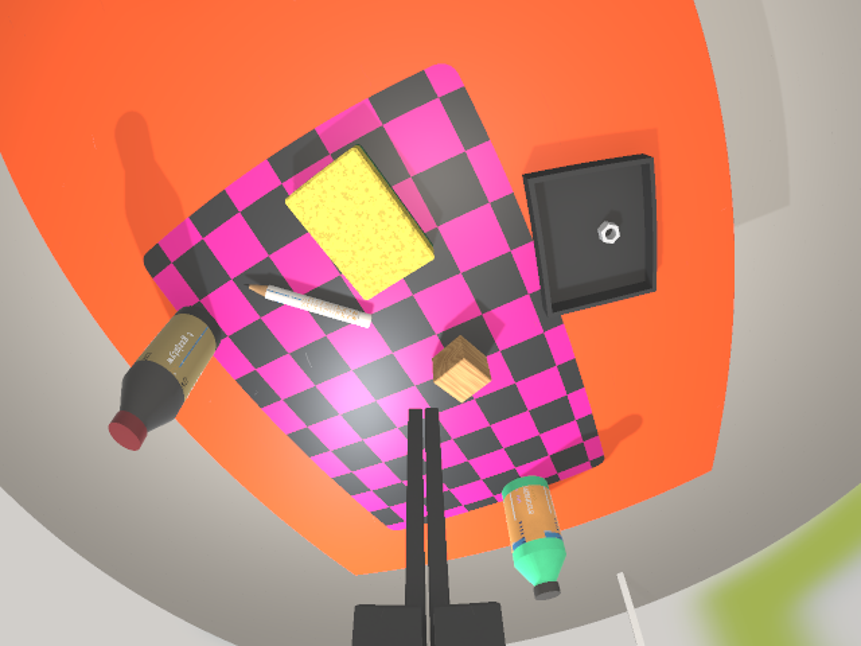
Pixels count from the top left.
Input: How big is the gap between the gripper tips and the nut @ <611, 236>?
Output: about 0.255 meters
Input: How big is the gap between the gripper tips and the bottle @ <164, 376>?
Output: about 0.240 meters
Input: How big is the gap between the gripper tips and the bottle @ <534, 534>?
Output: about 0.366 meters
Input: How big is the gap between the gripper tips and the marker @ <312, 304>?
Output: about 0.221 meters
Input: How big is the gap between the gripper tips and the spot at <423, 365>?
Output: about 0.244 meters
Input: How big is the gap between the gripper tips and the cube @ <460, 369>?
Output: about 0.203 meters
